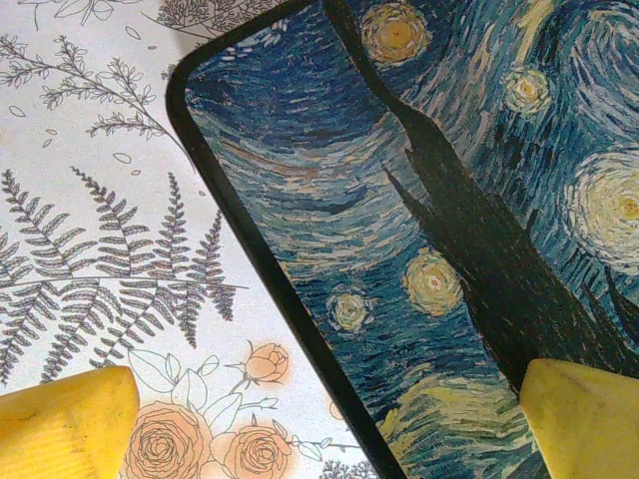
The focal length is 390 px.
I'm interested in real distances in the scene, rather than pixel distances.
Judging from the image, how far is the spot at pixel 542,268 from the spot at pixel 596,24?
66 mm.
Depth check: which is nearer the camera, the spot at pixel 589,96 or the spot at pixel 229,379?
The spot at pixel 589,96.
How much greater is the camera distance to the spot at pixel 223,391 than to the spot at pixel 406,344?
77 mm.
